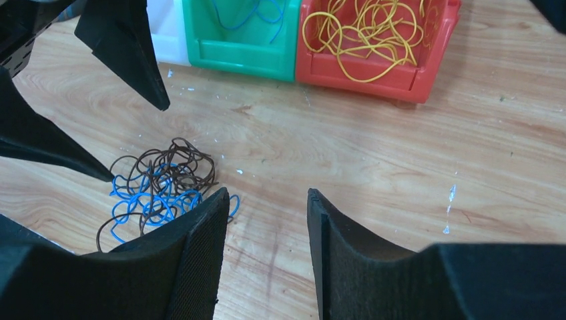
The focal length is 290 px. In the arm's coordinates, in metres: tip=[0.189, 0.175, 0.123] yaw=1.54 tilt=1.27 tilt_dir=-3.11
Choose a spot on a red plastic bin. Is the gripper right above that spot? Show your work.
Red plastic bin: pixel (406, 85)
Going straight down, the gripper lands at: (299, 229)
Offset right in the image: about 0.100 m
Offset up in the image: about 0.113 m
Image right, in the arm's axes = (cos(yaw), sin(yaw)) = (cos(1.54), sin(1.54)) = (0.031, 1.000)
Image up, in the arm's axes = (-sin(yaw), cos(yaw)) = (-1.000, 0.031)
Move = offset right * image right + offset up * image up = 0.100 * (0.031, 1.000) + 0.113 * (-1.000, 0.031) = (-0.110, 0.104) m
Goal = tip + move = (0.189, 0.175) + (-0.110, 0.104) = (0.079, 0.279) m
Distance to move = sqrt((-0.110)^2 + 0.104^2) = 0.151 m
Lined up (within 0.02 m)? 0.151 >= 0.02, so no
